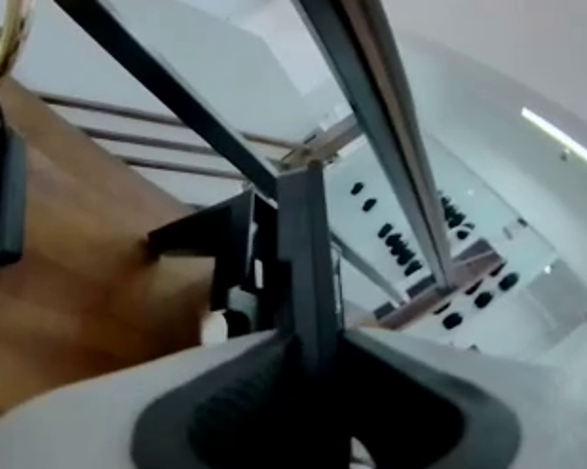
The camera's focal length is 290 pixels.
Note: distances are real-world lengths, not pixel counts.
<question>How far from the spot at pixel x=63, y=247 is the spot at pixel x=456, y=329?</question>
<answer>399.6 centimeters</answer>
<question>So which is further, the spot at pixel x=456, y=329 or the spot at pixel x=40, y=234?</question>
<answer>The spot at pixel x=456, y=329</answer>
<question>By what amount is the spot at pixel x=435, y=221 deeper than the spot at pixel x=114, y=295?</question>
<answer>51.9 centimeters</answer>
